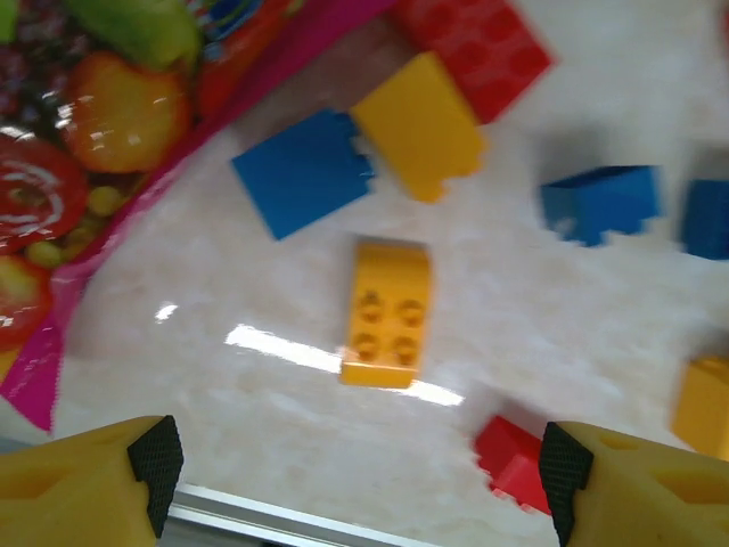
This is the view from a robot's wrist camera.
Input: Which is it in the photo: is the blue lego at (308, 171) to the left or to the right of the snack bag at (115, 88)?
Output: Right.
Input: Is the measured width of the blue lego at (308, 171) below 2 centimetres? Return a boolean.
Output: False
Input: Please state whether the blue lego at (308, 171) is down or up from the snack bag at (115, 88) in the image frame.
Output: Down.
